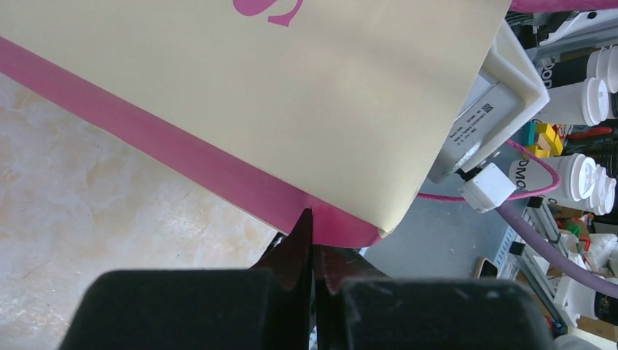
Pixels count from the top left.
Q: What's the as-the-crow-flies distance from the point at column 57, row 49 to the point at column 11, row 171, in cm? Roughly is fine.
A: 17cm
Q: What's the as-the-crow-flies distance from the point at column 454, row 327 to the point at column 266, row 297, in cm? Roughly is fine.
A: 2cm
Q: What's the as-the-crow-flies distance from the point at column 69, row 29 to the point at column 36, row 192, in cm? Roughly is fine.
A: 18cm
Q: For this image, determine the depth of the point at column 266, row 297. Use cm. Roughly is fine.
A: 3cm
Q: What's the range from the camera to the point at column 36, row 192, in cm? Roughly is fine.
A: 24cm
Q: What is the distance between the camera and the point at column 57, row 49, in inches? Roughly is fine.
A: 5in
